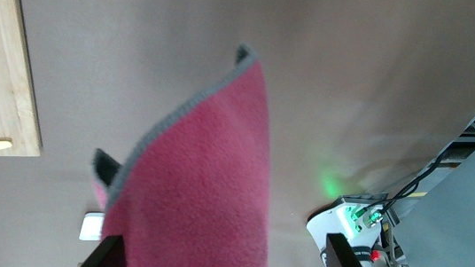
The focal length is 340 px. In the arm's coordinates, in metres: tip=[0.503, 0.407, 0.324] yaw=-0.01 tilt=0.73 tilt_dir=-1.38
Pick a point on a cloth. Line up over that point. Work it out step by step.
Cloth: pixel (203, 201)
Where the gripper would land: (225, 228)
Error right in the image: about -0.009 m
Error up in the image: about 0.008 m
Image right, in the arm's axes = (cos(yaw), sin(yaw)) = (cos(-0.01), sin(-0.01)) = (1.000, -0.010)
Image up, in the arm's axes = (-sin(yaw), cos(yaw)) = (0.010, 1.000)
Move = error right * image right + error up * image up = -0.009 * (1.000, -0.010) + 0.008 * (0.010, 1.000) = (-0.009, 0.008) m
Goal = tip + move = (0.503, 0.407) + (-0.009, 0.008) = (0.494, 0.415) m
Length of the move = sqrt((-0.009)^2 + 0.008^2) = 0.012 m
Lined up already (within 0.02 m)? 0.012 < 0.02, so yes
